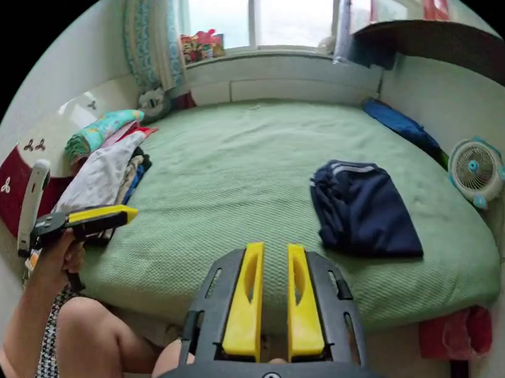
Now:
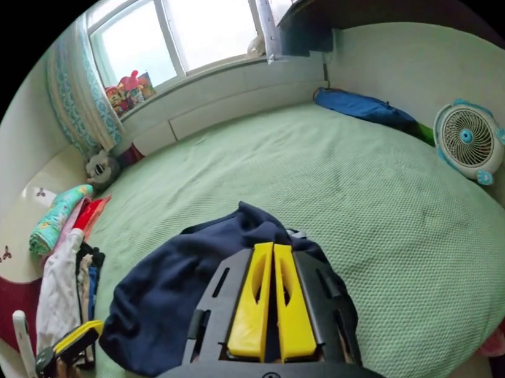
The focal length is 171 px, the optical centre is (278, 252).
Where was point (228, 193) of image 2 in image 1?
[278, 146]
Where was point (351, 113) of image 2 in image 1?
[388, 125]
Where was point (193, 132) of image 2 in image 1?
[248, 99]
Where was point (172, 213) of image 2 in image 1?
[228, 147]
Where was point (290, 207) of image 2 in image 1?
[323, 164]
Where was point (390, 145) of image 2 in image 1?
[409, 155]
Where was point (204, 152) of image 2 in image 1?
[258, 116]
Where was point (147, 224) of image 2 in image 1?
[202, 150]
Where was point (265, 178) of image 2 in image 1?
[308, 144]
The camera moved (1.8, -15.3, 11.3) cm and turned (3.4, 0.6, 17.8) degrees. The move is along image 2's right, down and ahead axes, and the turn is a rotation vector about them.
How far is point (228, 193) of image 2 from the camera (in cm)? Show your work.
Same point in image 1: (278, 146)
Lens distortion: too large to triangulate
Estimated depth ≈ 41.2 cm
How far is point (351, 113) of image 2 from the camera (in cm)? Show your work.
Same point in image 1: (388, 125)
Lens distortion: too large to triangulate
Estimated depth ≈ 64.0 cm
